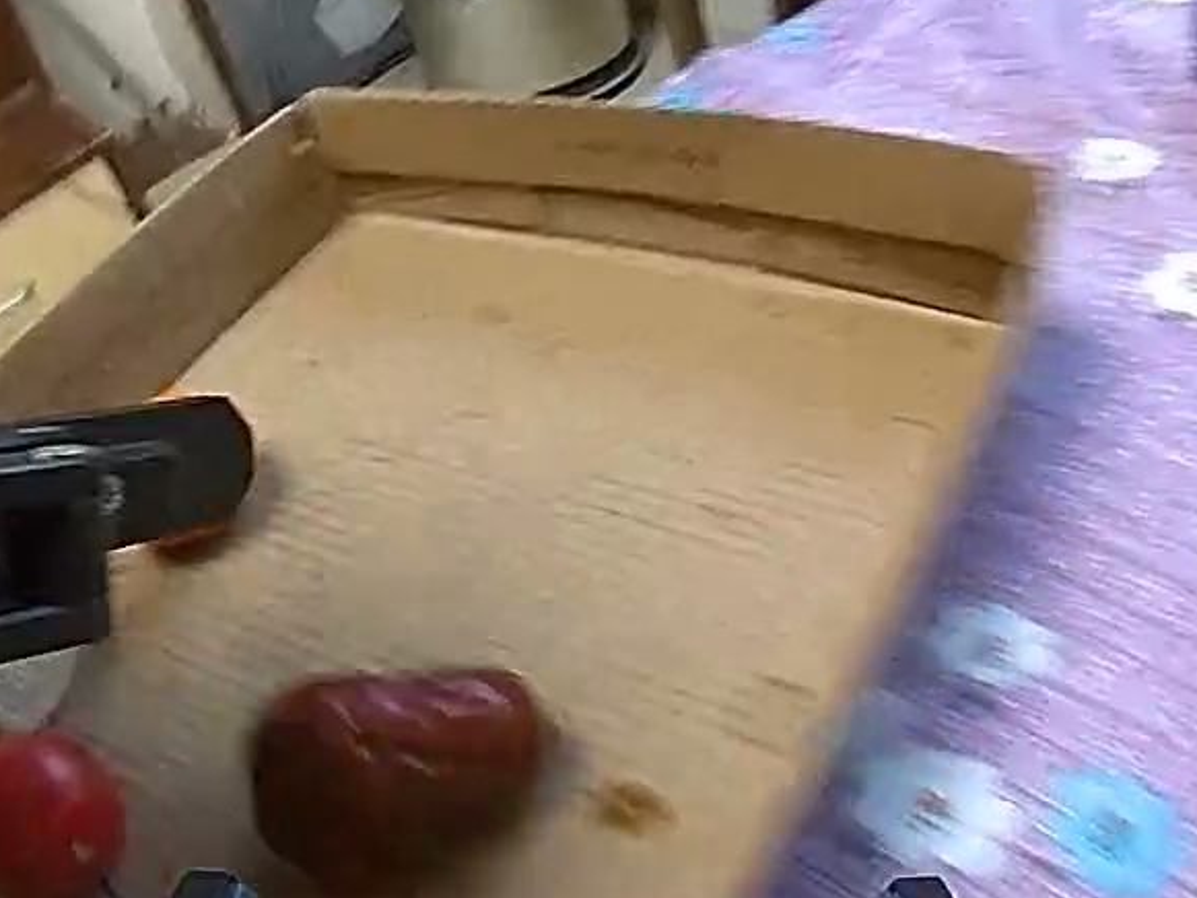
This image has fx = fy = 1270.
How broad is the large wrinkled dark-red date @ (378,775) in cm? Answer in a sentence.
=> The breadth of the large wrinkled dark-red date @ (378,775) is about 4.3 centimetres.
